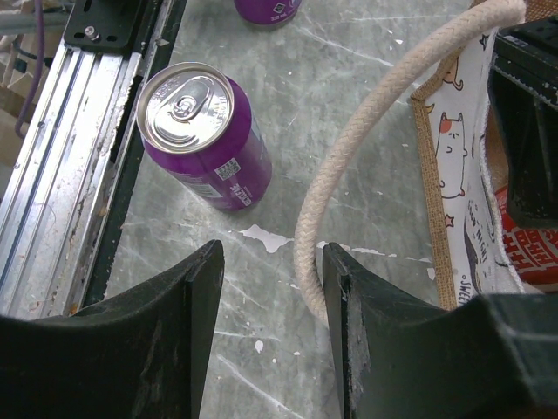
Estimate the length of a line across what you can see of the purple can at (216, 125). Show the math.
Actual size ≈ 6.2 cm
Endpoints: (175, 177), (243, 91)
Apparent size = sqrt((243 - 175)^2 + (177 - 91)^2) = 110 px
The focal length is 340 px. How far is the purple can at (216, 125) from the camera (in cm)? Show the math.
Depth = focal length * actual size / apparent size = 340 * 6.2 / 110 = 19.2 cm
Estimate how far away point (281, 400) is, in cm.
24.8
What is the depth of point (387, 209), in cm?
27.3
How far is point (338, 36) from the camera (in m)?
0.314
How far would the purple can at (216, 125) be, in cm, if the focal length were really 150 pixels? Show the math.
Depth = focal length * actual size / apparent size = 150 * 6.2 / 110 = 8.5 cm
